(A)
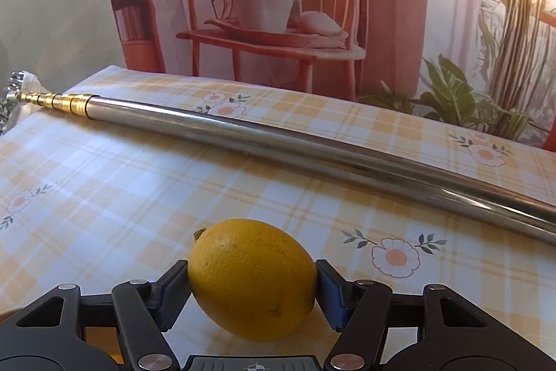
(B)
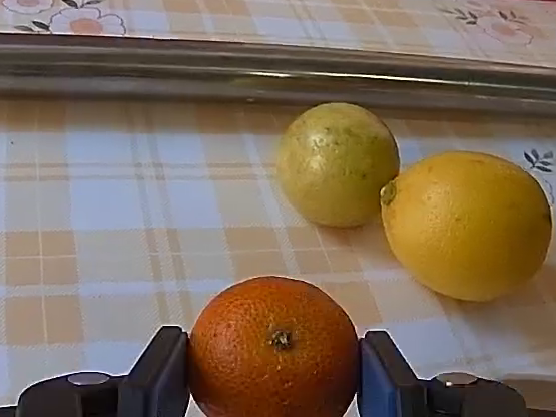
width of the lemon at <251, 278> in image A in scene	5.1 centimeters
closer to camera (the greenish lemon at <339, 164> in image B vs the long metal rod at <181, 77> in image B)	the greenish lemon
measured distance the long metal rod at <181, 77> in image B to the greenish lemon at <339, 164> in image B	8.5 centimeters
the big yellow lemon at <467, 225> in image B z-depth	25.1 centimeters
